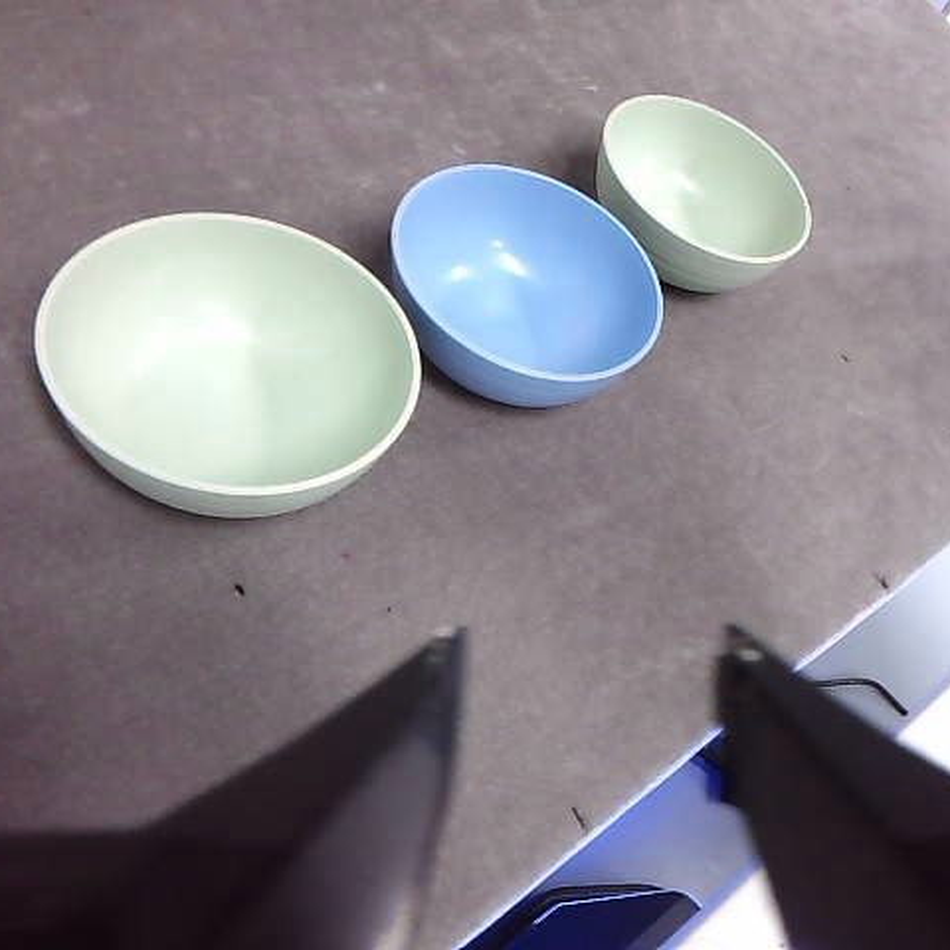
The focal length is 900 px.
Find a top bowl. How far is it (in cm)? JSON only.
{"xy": [707, 196], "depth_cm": 59.9}
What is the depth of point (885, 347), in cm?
60.6
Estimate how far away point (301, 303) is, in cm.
40.2
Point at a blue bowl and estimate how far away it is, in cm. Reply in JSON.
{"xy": [527, 291], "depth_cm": 48.8}
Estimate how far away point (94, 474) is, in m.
0.357
